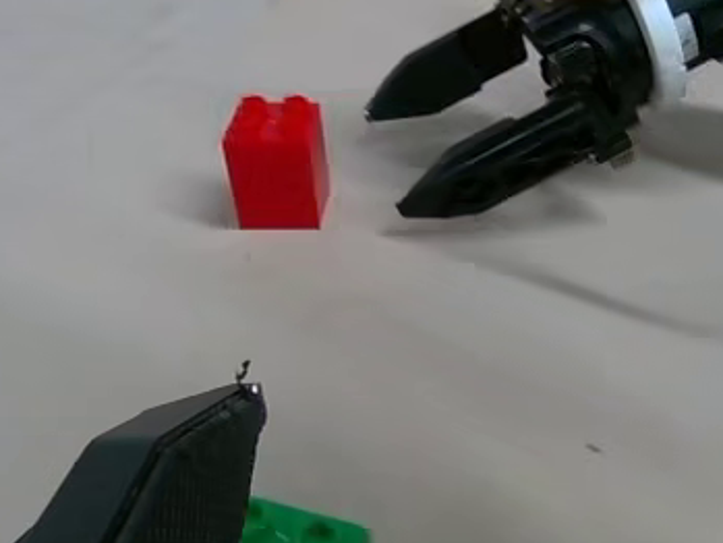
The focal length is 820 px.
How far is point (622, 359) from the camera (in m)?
0.270
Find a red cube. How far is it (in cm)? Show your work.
Position in the image: (274, 144)
Edge pixels: (276, 102), (276, 226)
Apparent span = 226 − 102 = 124 px
Real span ≈ 4.7 cm
Distance = focal length × real span / apparent span = 820 × 4.7 / 124 = 31.1 cm
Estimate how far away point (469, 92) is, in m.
0.352
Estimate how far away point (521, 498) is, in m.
0.227
